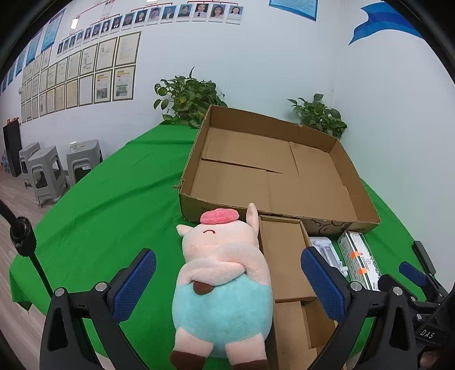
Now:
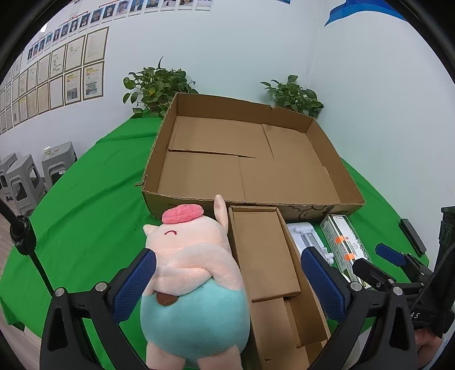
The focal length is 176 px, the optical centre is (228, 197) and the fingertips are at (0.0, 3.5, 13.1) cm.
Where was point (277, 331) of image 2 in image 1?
[293, 331]
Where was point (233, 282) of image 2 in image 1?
[263, 277]
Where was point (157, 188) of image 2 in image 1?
[189, 193]
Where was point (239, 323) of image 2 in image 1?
[266, 313]
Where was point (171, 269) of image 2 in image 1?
[212, 262]
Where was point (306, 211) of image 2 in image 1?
[326, 226]
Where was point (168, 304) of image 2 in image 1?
[204, 293]
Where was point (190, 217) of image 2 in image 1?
[228, 220]
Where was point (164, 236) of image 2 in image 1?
[203, 234]
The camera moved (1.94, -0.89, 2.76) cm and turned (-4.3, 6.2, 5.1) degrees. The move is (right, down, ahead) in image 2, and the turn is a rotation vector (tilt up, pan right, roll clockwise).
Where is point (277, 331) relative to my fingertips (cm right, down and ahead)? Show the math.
In image 1: (293, 331)
Lens distortion: significant, but it mostly cancels in the depth
Without the rotation = (293, 331) rotated by (4.3, -6.2, -5.1) degrees = (279, 302)
Disparity in y = 302 − 331 = -29 px
Pixels from centre = 302 − 197 = 105 px
Depth = (focal length × move down − pixels from centre × move ahead) ÷ disparity = (176 × (-0.89) − 105 × 2.76) ÷ (-29) = (-156.64 − 289.8) ÷ (-29) = -446.44 ÷ (-29) = 15.4 cm
Right of the camera ≈ 5.7 cm
Down from the camera ≈ 15.5 cm
Offset = (right, down, depth) − fingertips = (5.7, 15.5, 15.4) − (0.0, 3.5, 13.1) = (5.7, 12.0, 2.3) cm
Is that point where the fingertips would close? no
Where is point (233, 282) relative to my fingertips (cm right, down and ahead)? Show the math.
In image 1: (263, 277)
Lens distortion: small
Without the rotation = (263, 277) rotated by (4.3, -6.2, -5.1) degrees = (249, 258)
Disparity in y = 258 − 282 = -24 px
Pixels from centre = 258 − 197 = 61 px
Depth = (focal length × move down − pixels from centre × move ahead) ÷ disparity = (176 × (-0.89) − 61 × 2.76) ÷ (-24) = (-156.64 − 168.36) ÷ (-24) = -325 ÷ (-24) = 13.5 cm
Right of the camera ≈ 0.4 cm
Down from the camera ≈ 7.1 cm
Offset = (right, down, depth) − fingertips = (0.4, 7.1, 13.5) − (0.0, 3.5, 13.1) = (0.4, 3.6, 0.4) cm
Is that point where the fingertips would close? no
